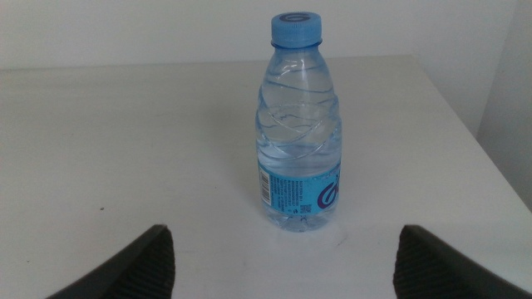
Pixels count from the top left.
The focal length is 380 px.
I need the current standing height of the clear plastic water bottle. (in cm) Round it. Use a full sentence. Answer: The clear plastic water bottle rises 16 centimeters from the table.
